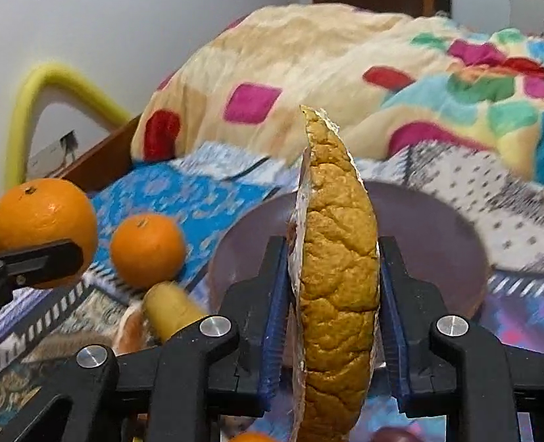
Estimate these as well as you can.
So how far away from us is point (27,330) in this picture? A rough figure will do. 11 inches.
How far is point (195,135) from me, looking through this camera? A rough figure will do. 29 inches.
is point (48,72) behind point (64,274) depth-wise Yes.
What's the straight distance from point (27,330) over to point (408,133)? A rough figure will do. 18 inches.
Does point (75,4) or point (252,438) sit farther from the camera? Point (75,4).
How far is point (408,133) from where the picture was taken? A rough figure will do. 18 inches.
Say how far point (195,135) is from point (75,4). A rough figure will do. 37 inches.
